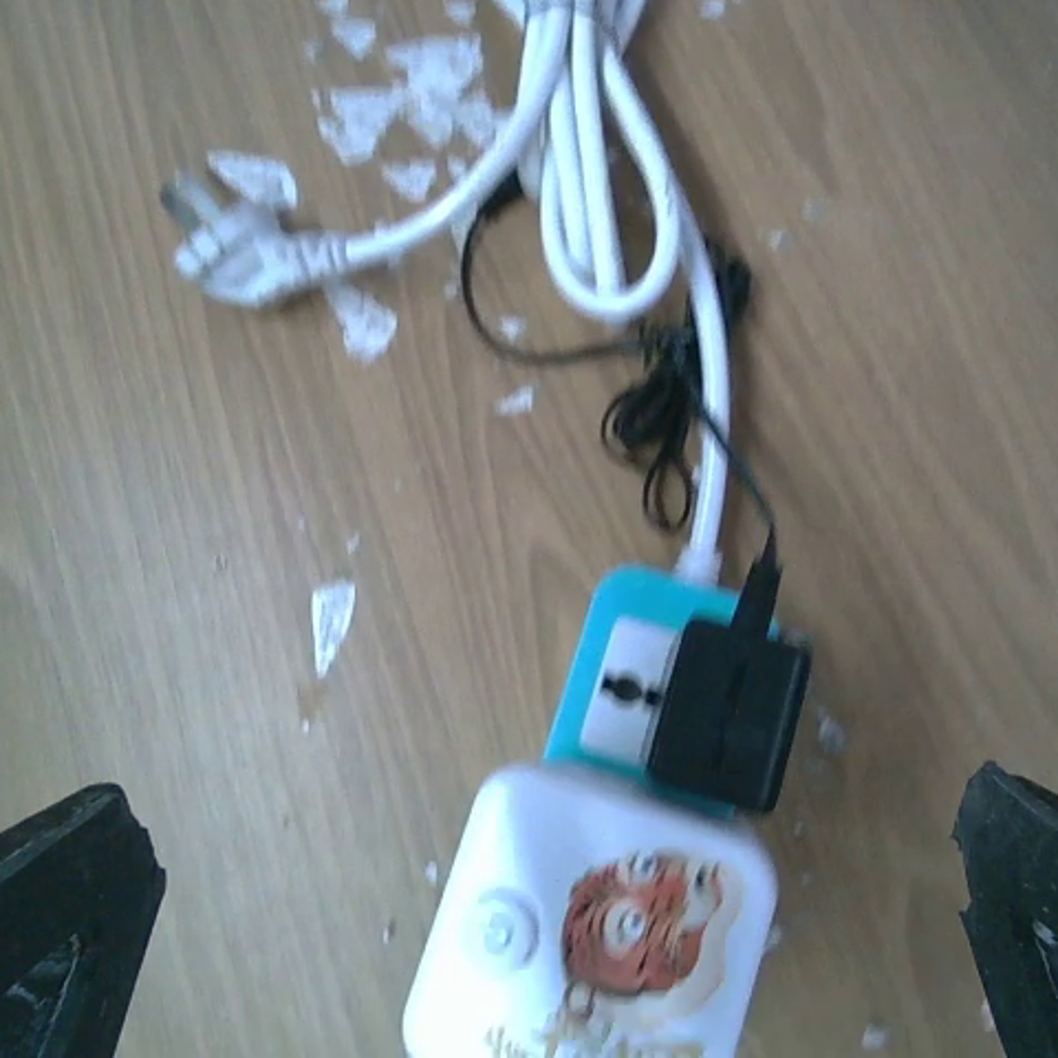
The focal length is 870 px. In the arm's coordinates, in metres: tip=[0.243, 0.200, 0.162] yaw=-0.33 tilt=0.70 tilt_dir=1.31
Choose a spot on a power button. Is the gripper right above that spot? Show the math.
Power button: pixel (501, 926)
Spot straight below the gripper: (578, 796)
Error right in the picture ≈ -0.014 m
Error up in the picture ≈ -0.022 m
Picture right, in the arm's axes = (cos(yaw), sin(yaw)) = (cos(-0.33), sin(-0.33)) = (0.946, -0.324)
Picture up, in the arm's axes = (-sin(yaw), cos(yaw)) = (0.324, 0.946)
Move = error right × picture right + error up × picture up = -0.014 × (0.946, -0.324) + (-0.022) × (0.324, 0.946) = (-0.020, -0.016) m
Target = tip + move = (0.243, 0.200) + (-0.020, -0.016) = (0.223, 0.184) m
Length of the move = √((-0.020)² + (-0.016)²) = 0.026 m
Lined up (within 0.02 m)? 0.026 ≥ 0.02, so no
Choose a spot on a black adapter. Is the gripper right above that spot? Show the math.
Black adapter: pixel (737, 684)
Spot straight below the gripper: (578, 796)
Error right in the picture ≈ 0.031 m
Error up in the picture ≈ 0.021 m
Picture right, in the arm's axes = (cos(yaw), sin(yaw)) = (cos(-0.33), sin(-0.33)) = (0.946, -0.324)
Picture up, in the arm's axes = (-sin(yaw), cos(yaw)) = (0.324, 0.946)
Move = error right × picture right + error up × picture up = 0.031 × (0.946, -0.324) + 0.021 × (0.324, 0.946) = (0.036, 0.010) m
Target = tip + move = (0.243, 0.200) + (0.036, 0.010) = (0.279, 0.210) m
Length of the move = √(0.036² + 0.010²) = 0.037 m
Lined up (within 0.02 m)? 0.037 ≥ 0.02, so no
